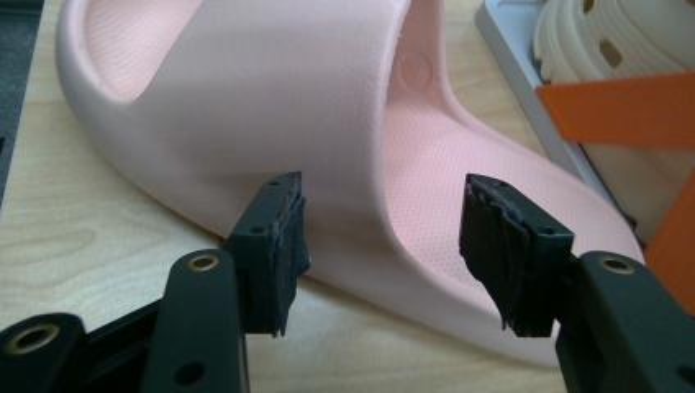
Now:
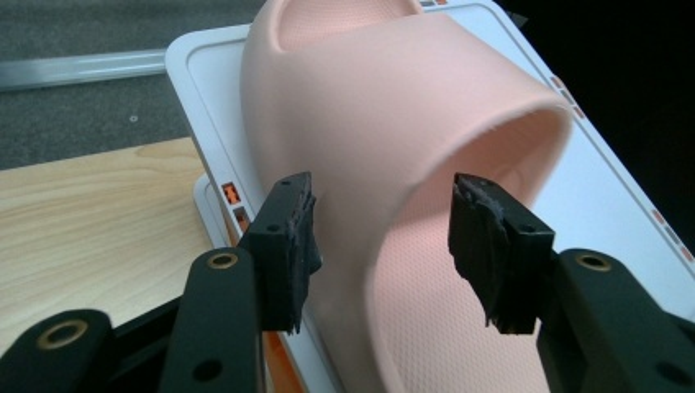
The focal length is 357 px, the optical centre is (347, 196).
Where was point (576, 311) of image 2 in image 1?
on the gripper
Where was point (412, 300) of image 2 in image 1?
out of view
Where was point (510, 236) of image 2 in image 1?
on the gripper
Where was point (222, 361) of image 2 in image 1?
on the gripper
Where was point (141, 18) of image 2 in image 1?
out of view
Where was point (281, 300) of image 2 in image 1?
on the gripper
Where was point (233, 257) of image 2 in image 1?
on the gripper
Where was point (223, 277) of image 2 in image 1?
on the gripper
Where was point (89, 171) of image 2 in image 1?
out of view
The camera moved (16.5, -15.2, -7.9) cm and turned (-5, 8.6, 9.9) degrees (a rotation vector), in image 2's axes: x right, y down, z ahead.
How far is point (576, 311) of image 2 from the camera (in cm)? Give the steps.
In image 1: it moves with the camera, so can't triangulate
Estimated depth ≈ 6.1 cm
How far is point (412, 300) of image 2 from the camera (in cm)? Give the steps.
In image 1: out of view, so can't triangulate
Estimated depth ≈ 16.0 cm
